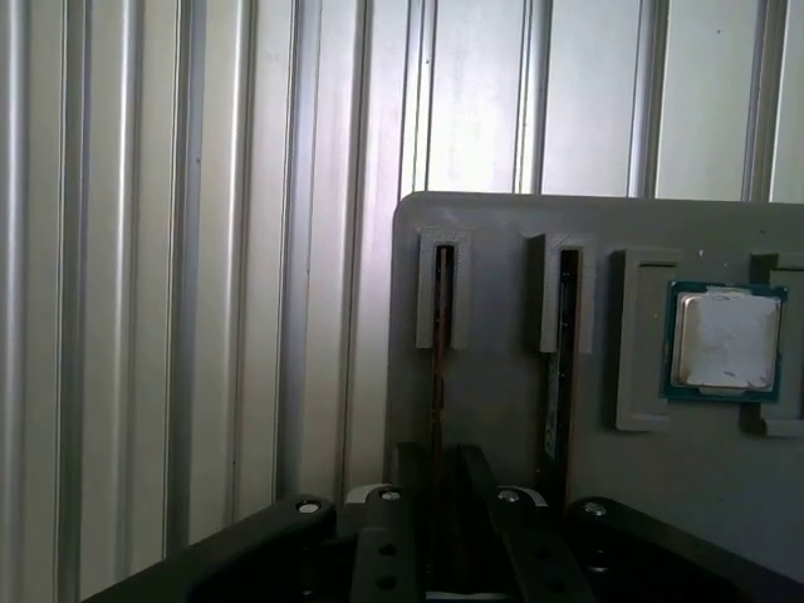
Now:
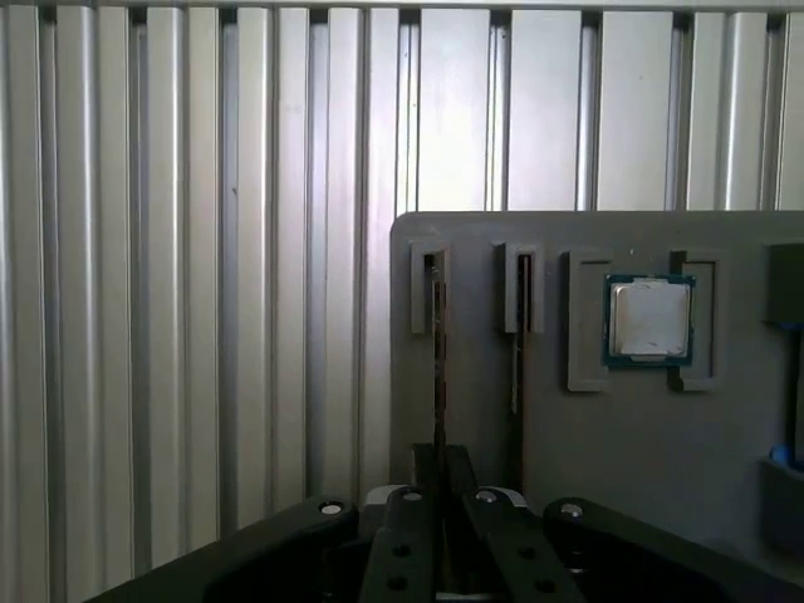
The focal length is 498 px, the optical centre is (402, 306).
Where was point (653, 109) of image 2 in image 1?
[731, 75]
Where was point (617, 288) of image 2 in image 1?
[685, 298]
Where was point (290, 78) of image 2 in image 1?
[275, 20]
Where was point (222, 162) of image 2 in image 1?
[185, 122]
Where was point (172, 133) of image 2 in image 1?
[124, 83]
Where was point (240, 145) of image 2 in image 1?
[208, 101]
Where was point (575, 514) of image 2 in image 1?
on the gripper
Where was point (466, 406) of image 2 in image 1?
[481, 443]
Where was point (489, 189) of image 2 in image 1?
[519, 167]
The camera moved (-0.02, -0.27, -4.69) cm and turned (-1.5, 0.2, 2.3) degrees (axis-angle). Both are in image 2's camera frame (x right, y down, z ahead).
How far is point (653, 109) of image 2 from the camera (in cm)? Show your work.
In image 1: (731, 75)
Lens distortion: small
With the camera's turn undone = (731, 75) rotated by (1.5, -0.2, -2.3) degrees = (723, 46)
Disparity in x = 723 − 653 = 70 px
Pixels from centre = 723 − 402 = 321 px
Depth = (focal length × move right − pixels from centre × move ahead) / disparity = (498 × (-0.02) − 321 × (-4.69)) / 70 = (-9.96 − (-1505.49)) / 70 = 1495.53 / 70 = 21.4 cm
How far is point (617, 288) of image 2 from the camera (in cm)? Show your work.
In image 1: (685, 298)
Lens distortion: small
With the camera's turn undone = (685, 298) rotated by (1.5, -0.2, -2.3) degrees = (682, 274)
Disparity in x = 682 − 617 = 65 px
Pixels from centre = 682 − 402 = 280 px
Depth = (focal length × move right − pixels from centre × move ahead) / disparity = (498 × (-0.02) − 280 × (-4.69)) / 65 = (-9.96 − (-1313.2)) / 65 = 1303.24 / 65 = 20.0 cm
